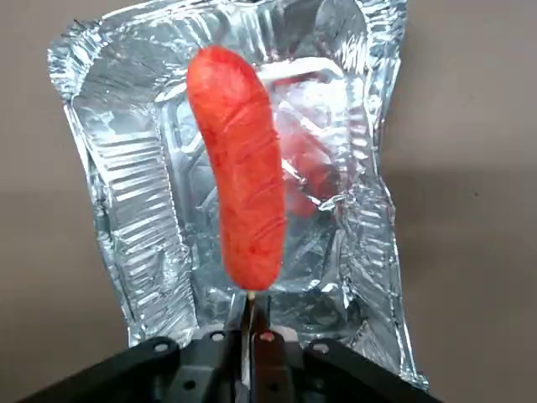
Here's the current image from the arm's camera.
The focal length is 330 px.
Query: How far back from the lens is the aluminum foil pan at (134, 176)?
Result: 175 mm
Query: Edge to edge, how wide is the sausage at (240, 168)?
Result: 24 mm
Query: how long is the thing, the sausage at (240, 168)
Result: 87 mm
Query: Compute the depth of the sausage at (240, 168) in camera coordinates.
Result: 109 mm
